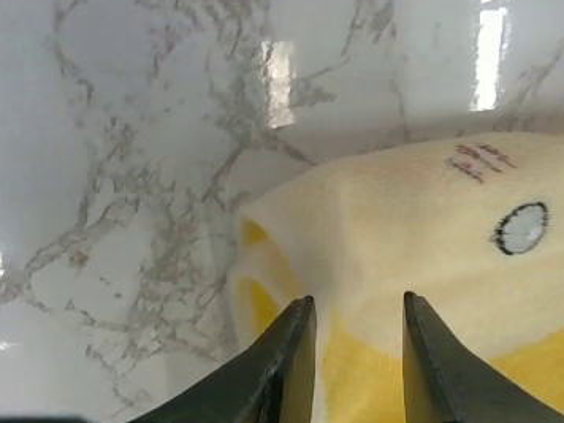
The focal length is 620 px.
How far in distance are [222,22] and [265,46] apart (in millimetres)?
13

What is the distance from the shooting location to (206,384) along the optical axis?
0.10m

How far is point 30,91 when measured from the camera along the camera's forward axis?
0.522 feet

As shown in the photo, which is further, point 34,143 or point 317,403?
point 317,403

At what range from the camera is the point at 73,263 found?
6.99 inches

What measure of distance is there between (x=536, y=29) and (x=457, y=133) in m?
0.04

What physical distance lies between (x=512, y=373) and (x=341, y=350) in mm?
76

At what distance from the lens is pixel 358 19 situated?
0.574ft

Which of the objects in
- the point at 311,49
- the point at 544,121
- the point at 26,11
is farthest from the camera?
the point at 544,121

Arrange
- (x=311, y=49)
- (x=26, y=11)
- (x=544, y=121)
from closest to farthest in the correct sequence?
(x=26, y=11) → (x=311, y=49) → (x=544, y=121)

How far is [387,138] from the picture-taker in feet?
0.63

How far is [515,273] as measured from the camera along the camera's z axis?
20.2 centimetres

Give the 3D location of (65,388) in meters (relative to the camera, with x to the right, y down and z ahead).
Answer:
(-0.063, 0.053, 0.191)

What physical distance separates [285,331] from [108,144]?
0.257 feet

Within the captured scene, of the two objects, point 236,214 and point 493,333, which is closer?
point 236,214

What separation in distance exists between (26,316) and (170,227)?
4.6 cm

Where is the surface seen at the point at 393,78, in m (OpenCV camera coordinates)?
(0.034, -0.040, 0.184)

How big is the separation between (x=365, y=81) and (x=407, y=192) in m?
0.04

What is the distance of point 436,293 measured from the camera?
0.19 m

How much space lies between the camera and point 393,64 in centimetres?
18.3

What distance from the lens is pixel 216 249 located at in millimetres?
188

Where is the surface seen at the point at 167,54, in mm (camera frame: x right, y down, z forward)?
(-29, -40, 165)

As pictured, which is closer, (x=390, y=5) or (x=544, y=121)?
(x=390, y=5)
